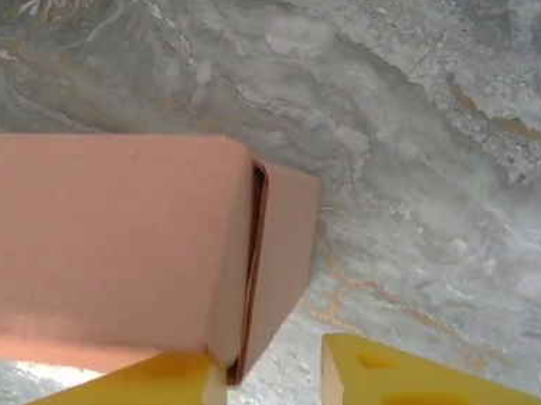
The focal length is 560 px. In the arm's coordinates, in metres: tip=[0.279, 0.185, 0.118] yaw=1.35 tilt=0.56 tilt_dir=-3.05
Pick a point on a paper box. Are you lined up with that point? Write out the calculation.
Paper box: pixel (97, 252)
Going straight down, the gripper lands at: (328, 279)
Error right in the image ≈ -0.030 m
Error up in the image ≈ 0.019 m
Image right, in the arm's axes = (cos(yaw), sin(yaw)) = (cos(1.35), sin(1.35)) = (0.219, 0.976)
Image up, in the arm's axes = (-sin(yaw), cos(yaw)) = (-0.976, 0.219)
Move = error right × image right + error up × image up = -0.030 × (0.219, 0.976) + 0.019 × (-0.976, 0.219) = (-0.025, -0.025) m
New position = tip + move = (0.279, 0.185) + (-0.025, -0.025) = (0.254, 0.160) m
Length of the move = √((-0.025)² + (-0.025)²) = 0.035 m
Lined up (within 0.02 m)? 0.035 ≥ 0.02, so no
